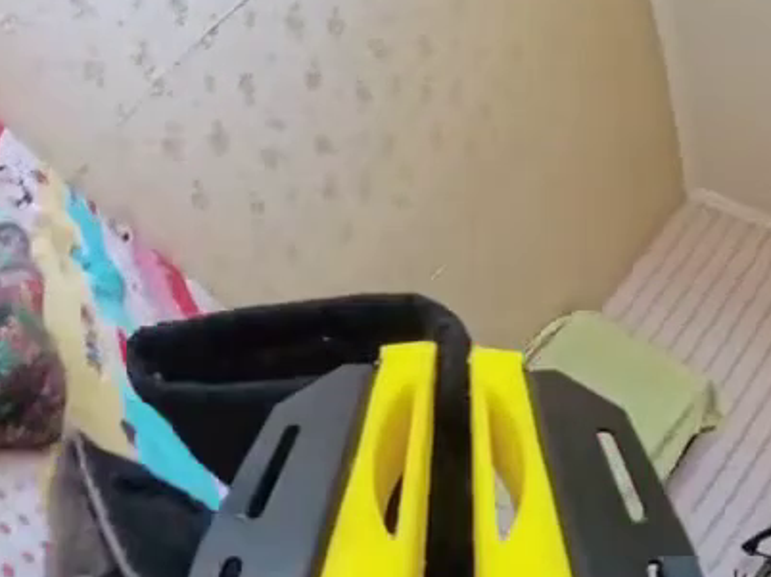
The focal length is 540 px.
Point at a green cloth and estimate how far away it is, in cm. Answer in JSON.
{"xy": [662, 395], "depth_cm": 284.3}
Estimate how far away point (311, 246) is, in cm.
207.2
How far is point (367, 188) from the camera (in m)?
2.11
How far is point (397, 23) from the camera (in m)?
1.81
